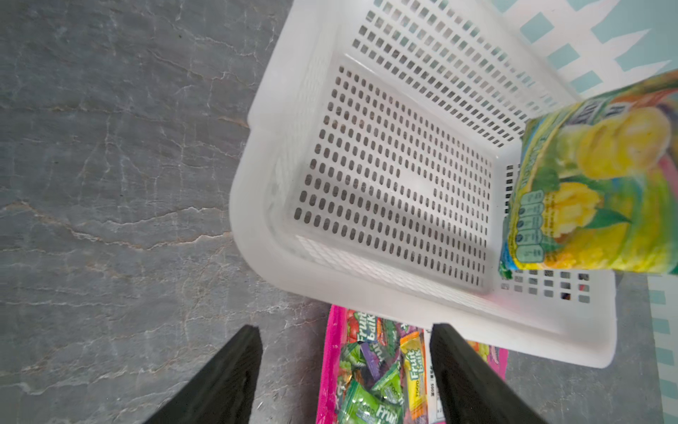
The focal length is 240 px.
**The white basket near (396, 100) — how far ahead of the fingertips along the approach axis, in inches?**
About 10.1 inches along the axis.

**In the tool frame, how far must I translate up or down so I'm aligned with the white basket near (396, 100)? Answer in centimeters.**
You'd move 6.4 centimeters up.

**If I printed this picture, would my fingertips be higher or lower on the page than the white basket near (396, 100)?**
The fingertips are lower in the picture.

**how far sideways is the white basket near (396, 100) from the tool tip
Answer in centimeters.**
Estimate: 6.8 centimeters to the right.

